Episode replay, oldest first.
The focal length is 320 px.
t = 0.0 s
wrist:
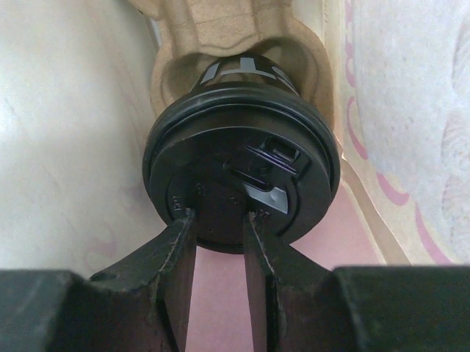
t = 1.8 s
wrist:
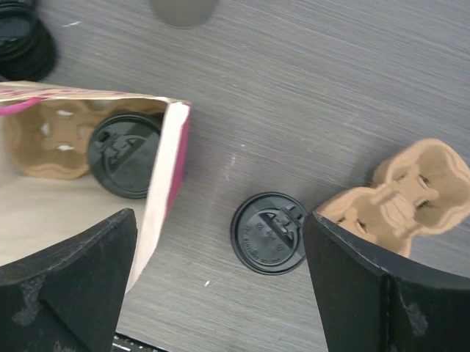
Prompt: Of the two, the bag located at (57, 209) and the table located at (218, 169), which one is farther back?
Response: Of the two, the bag located at (57, 209) and the table located at (218, 169), the farther is the table.

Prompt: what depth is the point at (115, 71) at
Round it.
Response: The distance from the camera to the point at (115, 71) is 46 cm.

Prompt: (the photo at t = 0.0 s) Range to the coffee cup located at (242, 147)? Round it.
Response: The distance from the camera to the coffee cup located at (242, 147) comes out to 13 cm.

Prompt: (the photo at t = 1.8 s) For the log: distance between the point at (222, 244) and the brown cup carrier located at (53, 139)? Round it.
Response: A straight line from the point at (222, 244) to the brown cup carrier located at (53, 139) would be 26 cm long.

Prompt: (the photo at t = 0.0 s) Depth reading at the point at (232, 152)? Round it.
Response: The point at (232, 152) is at a depth of 13 cm.

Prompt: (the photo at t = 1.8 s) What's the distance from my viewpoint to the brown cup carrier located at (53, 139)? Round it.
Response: Seen from the camera, the brown cup carrier located at (53, 139) lies at a depth of 40 cm.

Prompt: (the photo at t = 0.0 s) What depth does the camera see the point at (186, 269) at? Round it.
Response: Measured from the camera, the point at (186, 269) is 11 cm away.

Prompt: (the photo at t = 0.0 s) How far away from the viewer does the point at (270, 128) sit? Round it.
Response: The distance from the camera to the point at (270, 128) is 13 cm.

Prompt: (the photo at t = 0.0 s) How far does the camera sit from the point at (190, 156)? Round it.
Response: Seen from the camera, the point at (190, 156) lies at a depth of 13 cm.

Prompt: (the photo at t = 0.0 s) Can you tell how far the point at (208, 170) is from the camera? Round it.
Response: The point at (208, 170) sits 13 cm from the camera.

